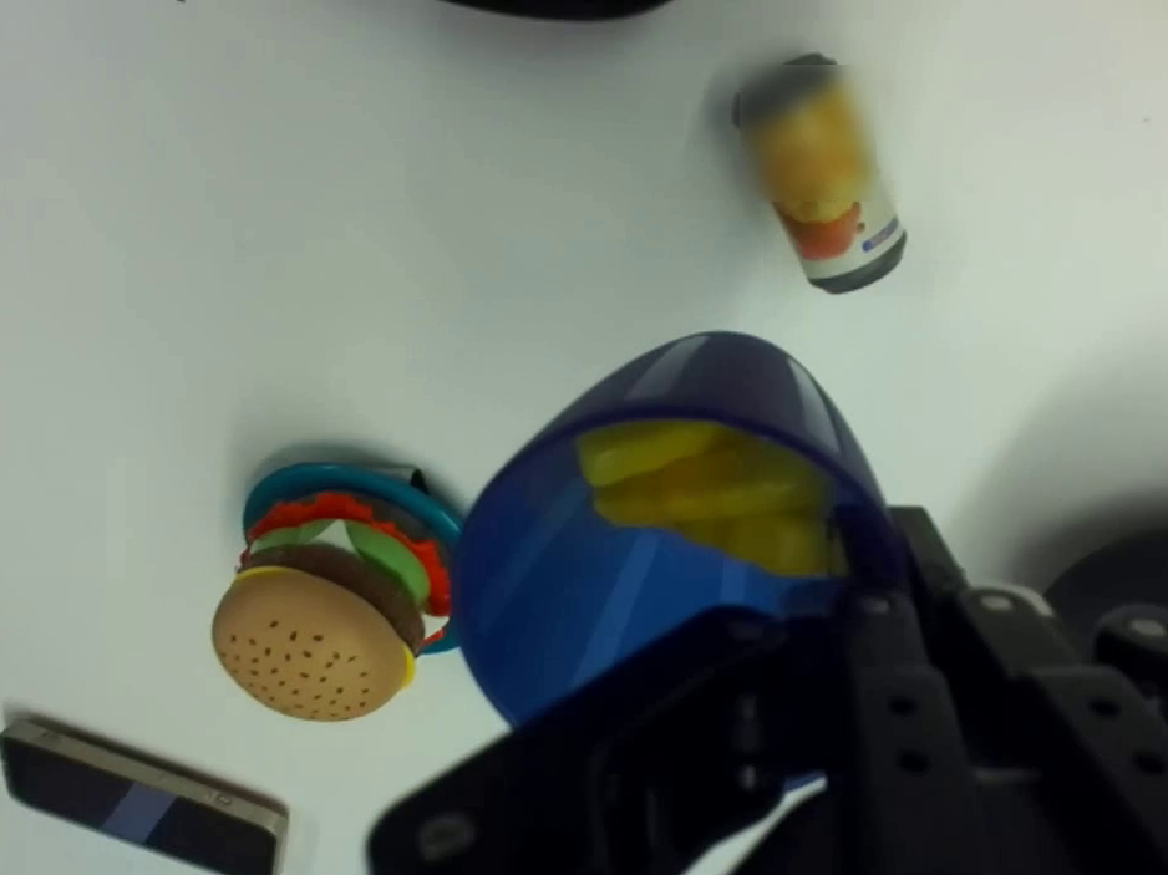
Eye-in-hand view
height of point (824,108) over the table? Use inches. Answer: 1.0 inches.
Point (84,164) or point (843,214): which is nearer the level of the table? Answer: Point (84,164).
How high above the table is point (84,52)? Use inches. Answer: 0.0 inches.
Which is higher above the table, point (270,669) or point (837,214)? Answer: Point (270,669).
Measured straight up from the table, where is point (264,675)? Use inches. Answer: 2.6 inches.
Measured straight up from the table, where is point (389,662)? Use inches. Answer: 2.2 inches.
